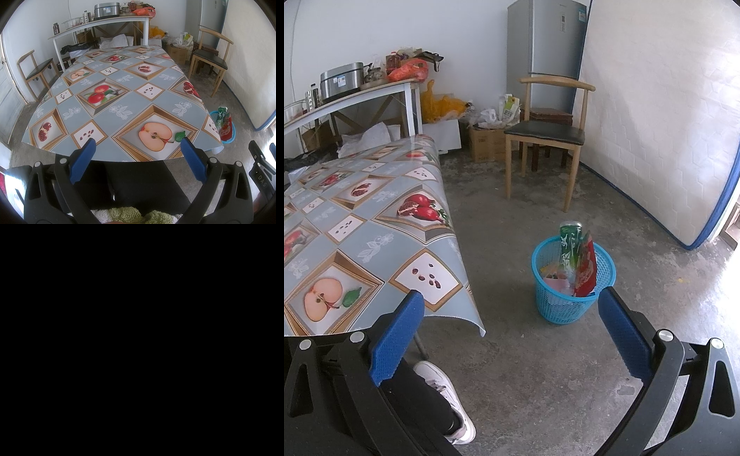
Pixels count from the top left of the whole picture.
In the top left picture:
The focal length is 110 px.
Depth comparison of the cluttered white shelf @ (96,24) and pixel (154,99): the farther is the cluttered white shelf @ (96,24).
The estimated distance from the table @ (120,96) to the cluttered white shelf @ (96,24) is 0.989 metres.
Along the camera's viewing axis, pixel (81,107) is 0.266 metres out.
Depth comparison of the table @ (120,96) and pixel (81,150): the farther is the table @ (120,96).
Of the two, pixel (56,146) and pixel (145,41), the farther is pixel (145,41).
The depth at pixel (175,167) is 0.580 metres.
Between pixel (154,99) and pixel (175,167), the distance is 0.533 metres.
